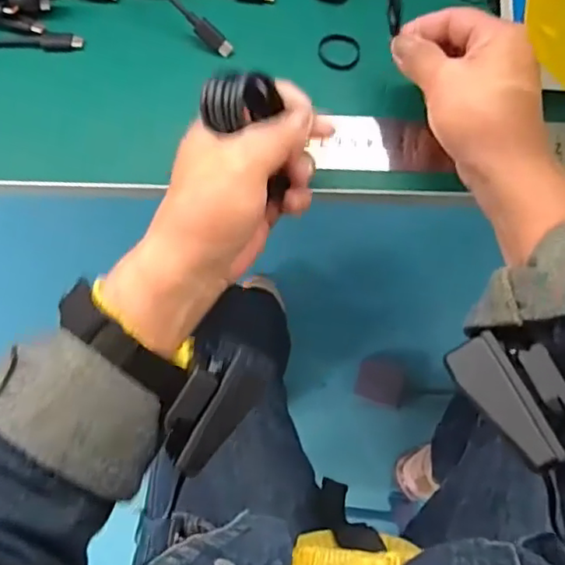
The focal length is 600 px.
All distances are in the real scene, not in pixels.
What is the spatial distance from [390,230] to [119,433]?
0.84m

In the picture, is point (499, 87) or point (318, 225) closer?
point (499, 87)

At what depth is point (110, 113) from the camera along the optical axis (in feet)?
2.37

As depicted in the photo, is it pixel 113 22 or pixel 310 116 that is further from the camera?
pixel 113 22

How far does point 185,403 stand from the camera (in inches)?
11.52

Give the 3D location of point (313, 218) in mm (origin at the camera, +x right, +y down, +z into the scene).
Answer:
(56, -117, 1094)

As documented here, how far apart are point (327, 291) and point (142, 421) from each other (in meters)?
0.83

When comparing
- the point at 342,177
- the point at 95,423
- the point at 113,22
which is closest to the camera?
the point at 95,423

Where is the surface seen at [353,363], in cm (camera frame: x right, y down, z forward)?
(13.1, 14.9, 110.4)

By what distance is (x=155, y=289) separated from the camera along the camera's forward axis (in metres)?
0.29

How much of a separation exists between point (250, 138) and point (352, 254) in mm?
822

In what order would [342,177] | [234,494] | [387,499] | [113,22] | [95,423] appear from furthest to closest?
[387,499] > [113,22] > [234,494] > [342,177] > [95,423]

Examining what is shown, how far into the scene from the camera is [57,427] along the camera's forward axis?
0.27m

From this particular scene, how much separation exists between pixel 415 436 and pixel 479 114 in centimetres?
82.9

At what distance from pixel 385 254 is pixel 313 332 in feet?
0.65

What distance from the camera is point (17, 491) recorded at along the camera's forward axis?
0.888ft

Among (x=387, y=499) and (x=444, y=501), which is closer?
(x=444, y=501)

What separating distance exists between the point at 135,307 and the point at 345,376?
85.6cm

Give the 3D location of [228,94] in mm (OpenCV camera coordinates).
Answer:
(-26, -90, 286)

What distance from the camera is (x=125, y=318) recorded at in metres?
0.28

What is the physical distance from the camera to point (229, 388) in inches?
11.90

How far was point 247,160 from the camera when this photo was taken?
0.28m

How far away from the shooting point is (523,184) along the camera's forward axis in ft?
0.97
